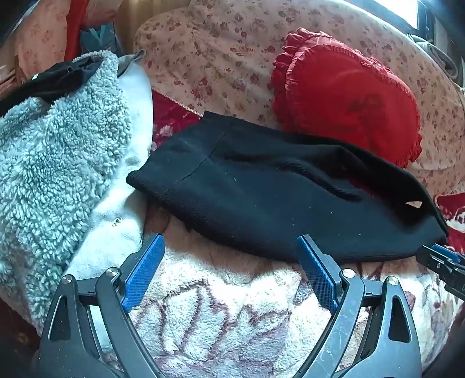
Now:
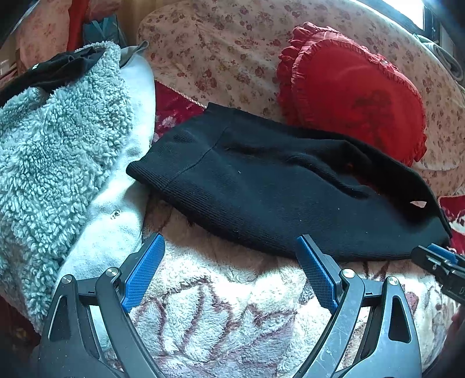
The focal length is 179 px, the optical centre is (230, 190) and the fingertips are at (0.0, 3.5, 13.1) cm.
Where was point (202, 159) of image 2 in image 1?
[199, 167]
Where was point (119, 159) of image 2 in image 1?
[118, 169]
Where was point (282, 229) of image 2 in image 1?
[278, 233]
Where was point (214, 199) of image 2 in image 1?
[211, 206]
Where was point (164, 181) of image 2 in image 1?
[163, 189]
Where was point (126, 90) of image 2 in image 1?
[124, 100]
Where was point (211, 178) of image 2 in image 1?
[208, 185]
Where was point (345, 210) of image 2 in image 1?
[339, 213]
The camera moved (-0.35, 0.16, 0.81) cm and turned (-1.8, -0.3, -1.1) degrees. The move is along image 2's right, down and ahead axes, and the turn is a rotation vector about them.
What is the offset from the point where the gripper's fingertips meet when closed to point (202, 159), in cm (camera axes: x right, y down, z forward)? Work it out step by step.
Match in image 1: (199, 167)
Lens distortion: small
Without the rotation = (199, 167) rotated by (1.8, 0.3, 1.1) degrees = (200, 161)
Shift in x = 200 - 202 = -2 px, too small to triangulate
Depth by eye ≈ 18.8 cm
Right of the camera = (x - centre x) · depth / focal length = (202 - 230) · 18.8 / 179 = -2.9 cm
Down from the camera = (y - centre y) · depth / focal length = (159 - 190) · 18.8 / 179 = -3.3 cm
Offset = (right, down, depth) - fingertips = (-2.9, -3.3, 18.8) - (0.0, 3.5, 13.1) = (-2.9, -6.8, 5.7) cm
Between the fingers? no
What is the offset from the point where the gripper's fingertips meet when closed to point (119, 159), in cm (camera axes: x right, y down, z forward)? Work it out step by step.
Match in image 1: (118, 169)
Lens distortion: too large to triangulate
Depth by eye ≈ 19.1 cm
Right of the camera ≈ -13.9 cm
Down from the camera ≈ -3.8 cm
Offset = (right, down, depth) - fingertips = (-13.9, -3.8, 19.1) - (0.0, 3.5, 13.1) = (-13.9, -7.3, 6.0) cm
Between the fingers? no
